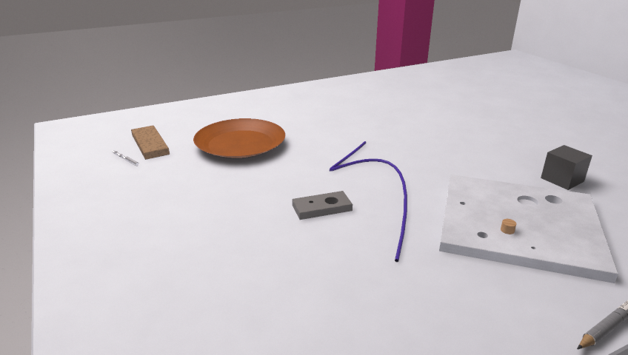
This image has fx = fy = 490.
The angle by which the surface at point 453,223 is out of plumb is 90°.
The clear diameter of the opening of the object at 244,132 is 13 cm.
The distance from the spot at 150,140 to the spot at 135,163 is 6 cm.
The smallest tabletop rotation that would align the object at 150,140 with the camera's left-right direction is 61°.
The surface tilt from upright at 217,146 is 90°.
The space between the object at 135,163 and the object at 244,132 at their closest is 8 cm.
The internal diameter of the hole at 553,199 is 2 cm.
